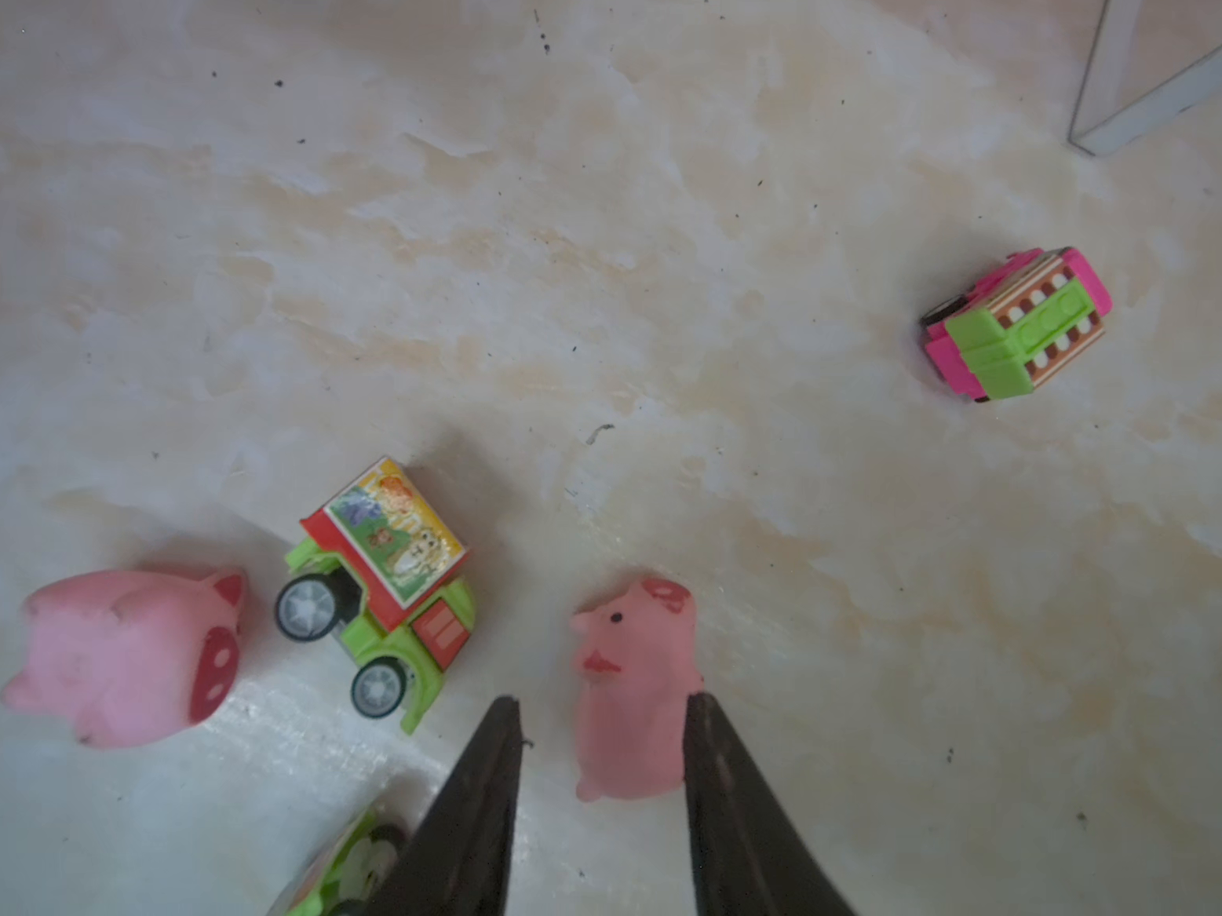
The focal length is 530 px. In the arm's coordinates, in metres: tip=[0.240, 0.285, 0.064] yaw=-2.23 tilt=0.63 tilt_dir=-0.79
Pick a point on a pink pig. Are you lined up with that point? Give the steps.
Pink pig: at (632, 658)
Spot straight below the gripper: (584, 679)
Error right in the picture ≈ 0.011 m
Error up in the picture ≈ 0.004 m
Picture right, in the arm's axes = (cos(yaw), sin(yaw)) = (cos(-2.23), sin(-2.23)) = (-0.612, -0.790)
Picture up, in the arm's axes = (-sin(yaw), cos(yaw)) = (0.790, -0.612)
Move = error right · picture right + error up · picture up = 0.011 · (-0.612, -0.790) + 0.004 · (0.790, -0.612) = (-0.004, -0.011) m
Target = tip + move = (0.240, 0.285) + (-0.004, -0.011) = (0.236, 0.274) m
Length of the move = √((-0.004)² + (-0.011)²) = 0.012 m
Lined up (within 0.02 m)? 0.012 < 0.02, so yes
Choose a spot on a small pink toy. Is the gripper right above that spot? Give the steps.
Small pink toy: at (131, 666)
Spot straight below the gripper: (584, 679)
Error right in the picture ≈ -0.093 m
Error up in the picture ≈ 0.007 m
Picture right, in the arm's axes = (cos(yaw), sin(yaw)) = (cos(-2.23), sin(-2.23)) = (-0.612, -0.790)
Picture up, in the arm's axes = (-sin(yaw), cos(yaw)) = (0.790, -0.612)
Move = error right · picture right + error up · picture up = -0.093 · (-0.612, -0.790) + 0.007 · (0.790, -0.612) = (0.062, 0.069) m
Target = tip + move = (0.240, 0.285) + (0.062, 0.069) = (0.302, 0.354) m
Length of the move = √(0.062² + 0.069²) = 0.093 m
Lined up (within 0.02 m)? 0.093 ≥ 0.02, so no
